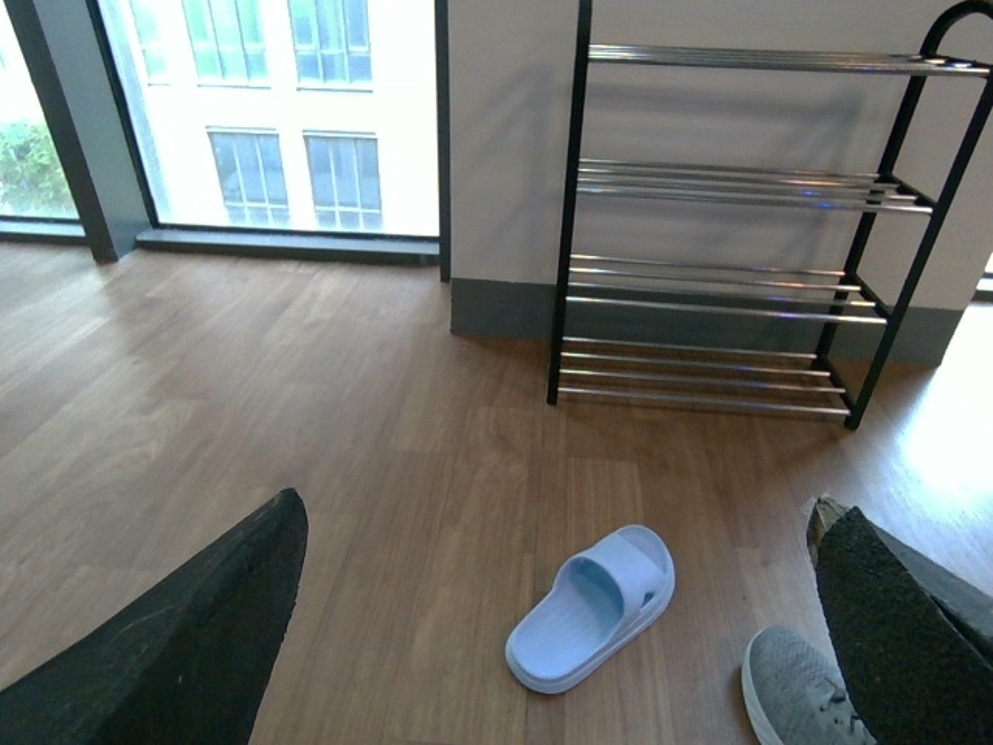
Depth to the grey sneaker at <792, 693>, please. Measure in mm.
560 mm
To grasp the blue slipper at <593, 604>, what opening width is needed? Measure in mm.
97 mm
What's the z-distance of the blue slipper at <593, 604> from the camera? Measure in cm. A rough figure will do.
65 cm
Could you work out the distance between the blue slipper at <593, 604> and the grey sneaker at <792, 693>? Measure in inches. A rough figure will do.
8 in
